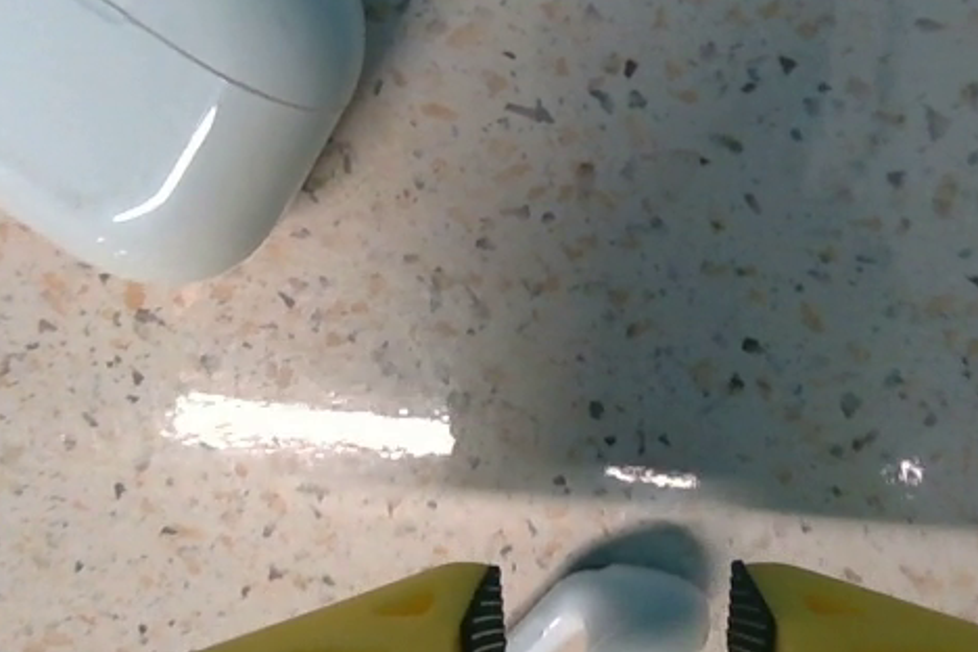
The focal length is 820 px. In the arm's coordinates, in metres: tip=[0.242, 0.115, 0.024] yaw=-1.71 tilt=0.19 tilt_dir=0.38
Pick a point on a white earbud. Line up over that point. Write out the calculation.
White earbud: at (625, 632)
Spot straight below the gripper: (625, 523)
Gap right in the picture: about 0.001 m
Gap up in the picture: about -0.009 m
Picture right, in the arm's axes = (cos(yaw), sin(yaw)) = (cos(-1.71), sin(-1.71)) = (-0.139, -0.990)
Picture up, in the arm's axes = (-sin(yaw), cos(yaw)) = (0.990, -0.139)
Move = gap right * picture right + gap up * picture up = 0.001 * (-0.139, -0.990) + (-0.009) * (0.990, -0.139) = (-0.009, 0.000) m
New position = tip + move = (0.242, 0.115) + (-0.009, 0.000) = (0.233, 0.115) m
Length of the move = sqrt((-0.009)^2 + 0.000^2) = 0.009 m
Lined up to begin with (within 0.02 m)? 0.009 < 0.02, so yes
